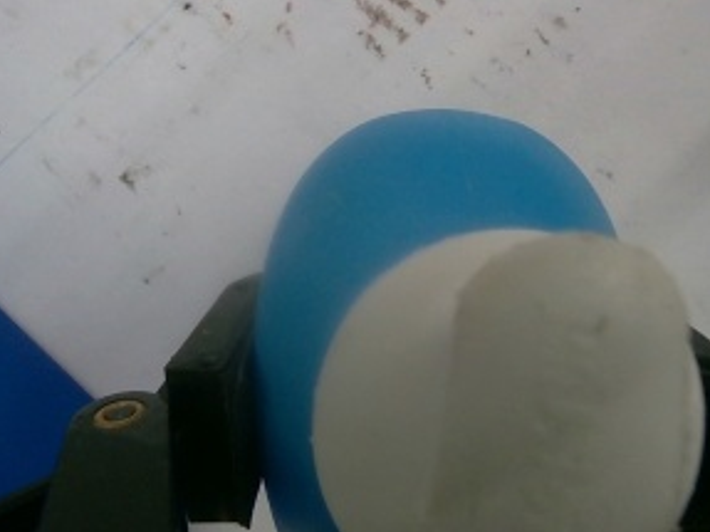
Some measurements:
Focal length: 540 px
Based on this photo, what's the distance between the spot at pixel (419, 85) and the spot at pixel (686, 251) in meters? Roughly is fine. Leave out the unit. 0.14
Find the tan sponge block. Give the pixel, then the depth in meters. not visible
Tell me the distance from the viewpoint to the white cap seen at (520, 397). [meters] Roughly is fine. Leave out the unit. 0.05
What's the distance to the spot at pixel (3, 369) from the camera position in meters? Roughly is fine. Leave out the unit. 0.20
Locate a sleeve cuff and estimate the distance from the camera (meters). not in this picture
